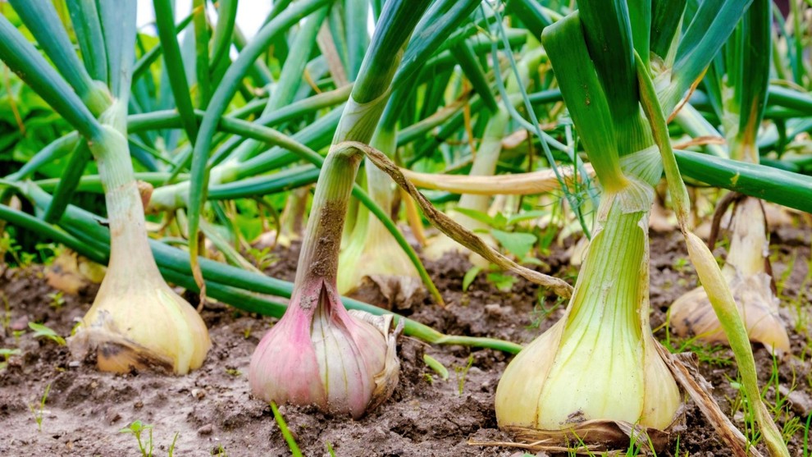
How long is the small seedling @ (x=40, y=408) from one end to the other in inches? Round it. Tell me briefly. Around 1 inch, longest side.
What would the onion bulb @ (x=596, y=349) measure tip to tip in inches? Round it. Tell me briefly. It measures roughly 4 inches.
How long would the onion neck @ (x=123, y=207) be if I held it up to a ruler in inches? Round it. Tell me briefly. Best guess, 3 inches.
Would a 0.3 inches slot accommodate the onion neck @ (x=123, y=207) widthwise? Reply YES or NO. NO
What's the distance to the purple-skinned onion @ (x=326, y=356) from the camera position in inches? Round it. Tell me briefly. Somewhere near 17 inches.
How far is the onion bulb @ (x=596, y=349) away from the onion neck @ (x=123, y=207) in inches? Round it. Tell me briefly. That's roughly 10 inches.
